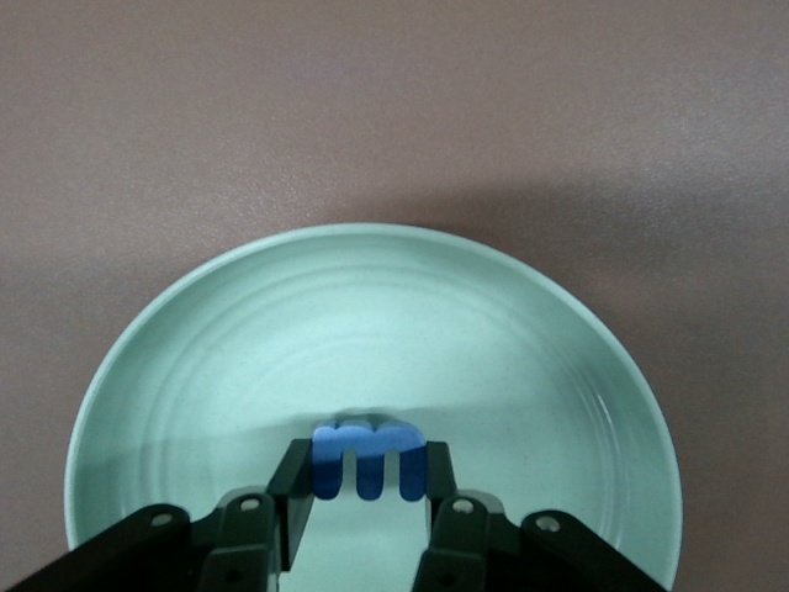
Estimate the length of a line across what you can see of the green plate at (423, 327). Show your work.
Real span ≈ 17.3 cm
Opposite edges: (96, 376), (660, 414)
Span in pixels = √((660 − 96)² + (414 − 376)²) = 565 px
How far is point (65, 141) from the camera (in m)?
0.163
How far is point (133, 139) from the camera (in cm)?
16.3
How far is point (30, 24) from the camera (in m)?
0.158
